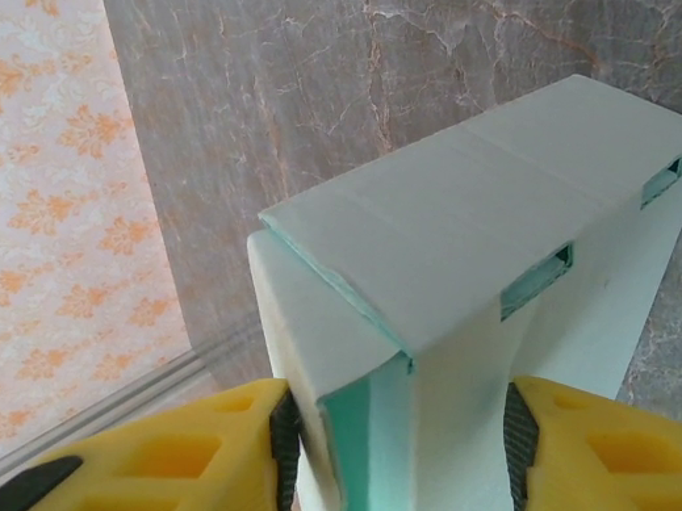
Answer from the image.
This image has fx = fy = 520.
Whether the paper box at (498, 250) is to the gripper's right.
Yes
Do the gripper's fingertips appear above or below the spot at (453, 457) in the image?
Above
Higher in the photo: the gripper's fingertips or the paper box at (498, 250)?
The paper box at (498, 250)
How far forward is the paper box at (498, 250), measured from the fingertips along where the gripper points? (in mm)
~8mm
